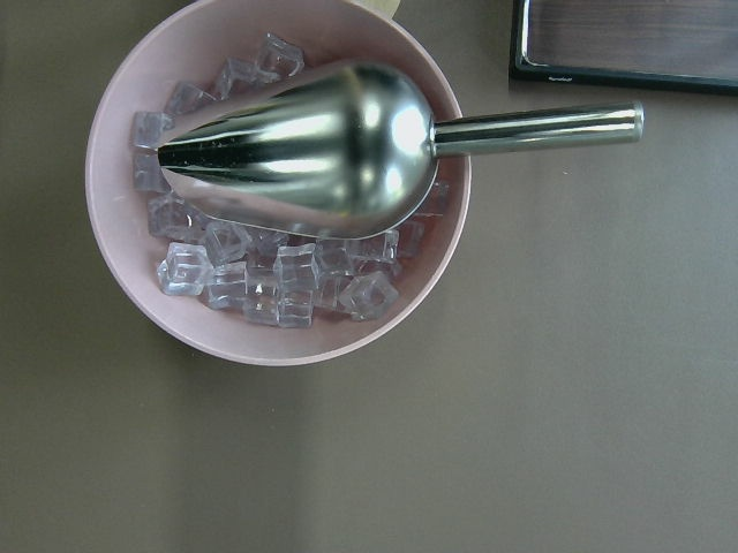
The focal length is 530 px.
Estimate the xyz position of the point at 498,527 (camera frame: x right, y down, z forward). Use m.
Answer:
(0.088, 0.174, 0.367)

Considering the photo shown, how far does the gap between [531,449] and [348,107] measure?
260 millimetres

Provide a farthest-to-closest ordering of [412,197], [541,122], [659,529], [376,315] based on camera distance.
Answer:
1. [659,529]
2. [376,315]
3. [412,197]
4. [541,122]

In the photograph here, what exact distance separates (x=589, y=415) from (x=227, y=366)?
254 millimetres

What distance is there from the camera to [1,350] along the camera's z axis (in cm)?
37.1

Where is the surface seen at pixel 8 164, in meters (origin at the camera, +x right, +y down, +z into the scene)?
(-0.256, -0.078, 0.376)

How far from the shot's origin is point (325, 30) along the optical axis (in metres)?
0.302

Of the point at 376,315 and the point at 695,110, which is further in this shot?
the point at 695,110

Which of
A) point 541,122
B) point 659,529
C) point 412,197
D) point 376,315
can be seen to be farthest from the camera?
point 659,529

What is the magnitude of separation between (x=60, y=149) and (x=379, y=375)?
0.905 ft

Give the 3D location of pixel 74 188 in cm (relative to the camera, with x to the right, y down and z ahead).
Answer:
(-20.8, -6.1, 37.5)

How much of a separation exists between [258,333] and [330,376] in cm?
7.8

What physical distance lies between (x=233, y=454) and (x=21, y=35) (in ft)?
1.095

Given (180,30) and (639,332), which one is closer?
(180,30)

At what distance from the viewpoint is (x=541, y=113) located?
251 mm

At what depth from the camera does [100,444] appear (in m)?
0.369

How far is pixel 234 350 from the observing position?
27.9cm

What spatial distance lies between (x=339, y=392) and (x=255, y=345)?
0.321ft

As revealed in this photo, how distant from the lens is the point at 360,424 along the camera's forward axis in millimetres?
369

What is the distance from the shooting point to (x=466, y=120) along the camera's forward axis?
0.260 metres

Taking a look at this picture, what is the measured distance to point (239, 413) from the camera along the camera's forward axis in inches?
14.56

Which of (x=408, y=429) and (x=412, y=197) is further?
(x=408, y=429)

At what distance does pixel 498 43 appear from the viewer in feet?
1.241
